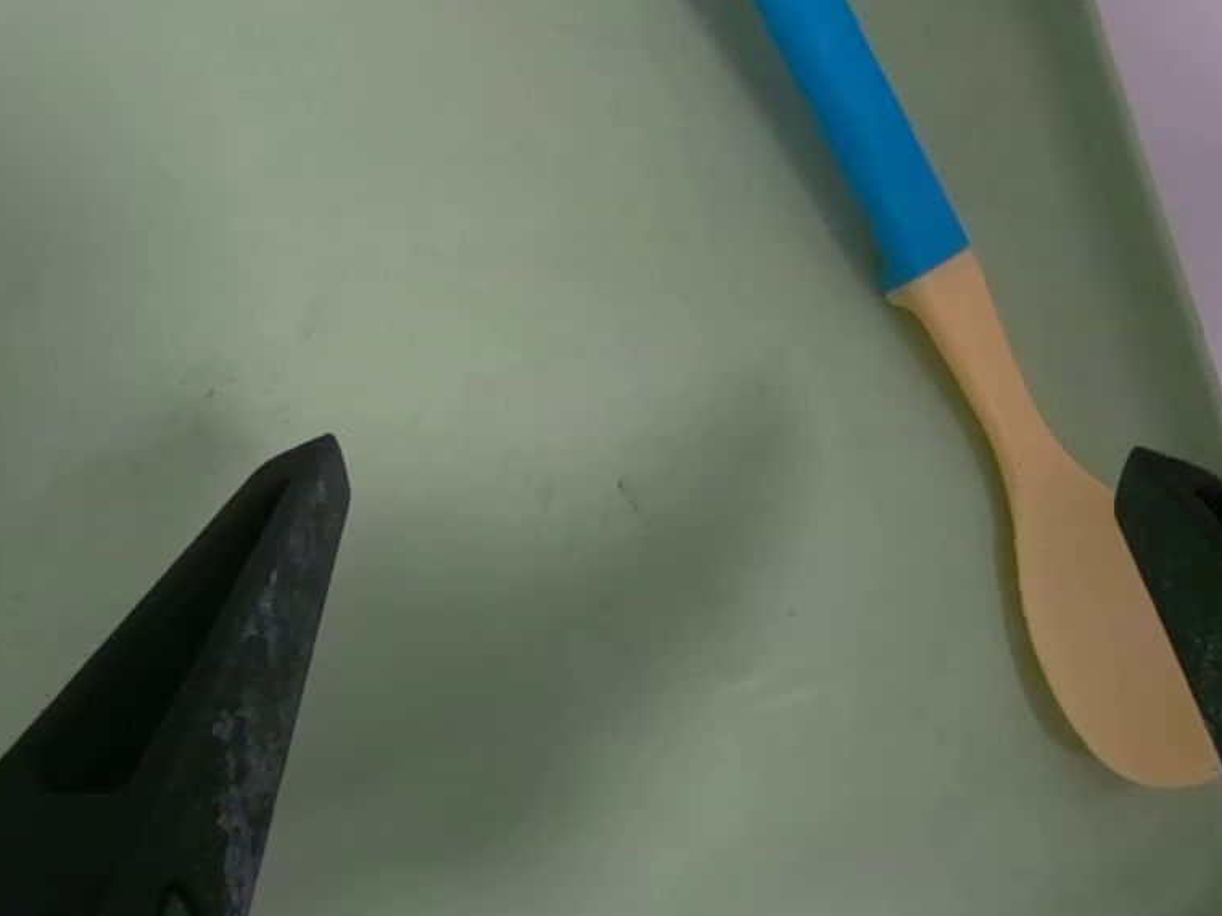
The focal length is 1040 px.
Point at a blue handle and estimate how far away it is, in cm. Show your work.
Position in the image: (868, 152)
Edges: (808, 104), (880, 71)
Span in the image = √((880 − 808)² + (104 − 71)²) = 79 px
Physical span ≈ 1.3 cm
Depth = focal length × physical span / span in the image = 1040 × 1.3 / 79 = 17.1 cm
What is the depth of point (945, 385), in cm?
19.3
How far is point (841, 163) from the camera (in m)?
0.179
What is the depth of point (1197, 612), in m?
0.105
